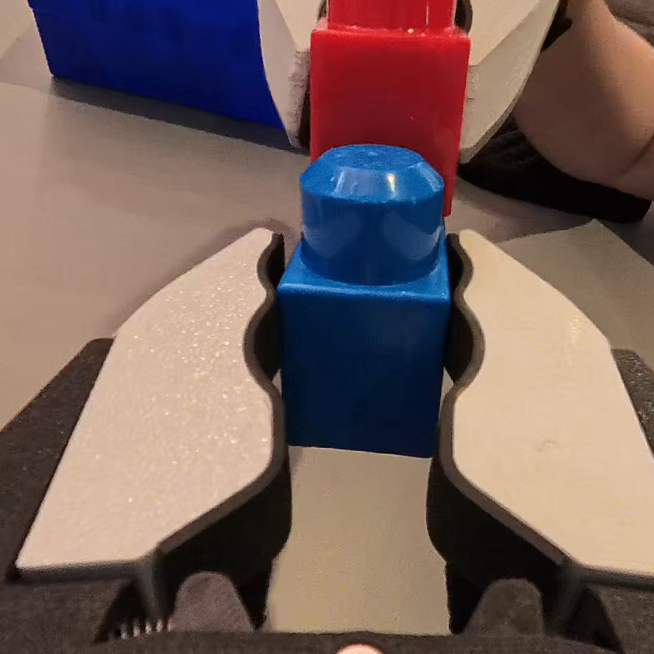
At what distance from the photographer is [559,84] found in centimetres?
35.0

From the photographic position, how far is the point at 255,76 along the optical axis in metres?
0.392

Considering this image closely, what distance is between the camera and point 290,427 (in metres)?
0.119

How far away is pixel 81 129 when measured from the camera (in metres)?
0.390

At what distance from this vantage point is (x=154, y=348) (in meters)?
0.094

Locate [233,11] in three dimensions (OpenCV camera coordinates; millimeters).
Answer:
(-57, -198, 352)

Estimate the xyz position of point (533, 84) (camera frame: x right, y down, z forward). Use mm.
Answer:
(133, -156, 352)

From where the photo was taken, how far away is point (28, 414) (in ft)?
0.274

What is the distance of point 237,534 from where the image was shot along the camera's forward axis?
0.239ft

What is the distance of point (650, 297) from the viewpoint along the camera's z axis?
0.406m

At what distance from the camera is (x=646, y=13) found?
2.814 meters

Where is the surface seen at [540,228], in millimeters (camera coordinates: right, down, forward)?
(164, -77, 429)

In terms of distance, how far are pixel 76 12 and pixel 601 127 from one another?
354 millimetres
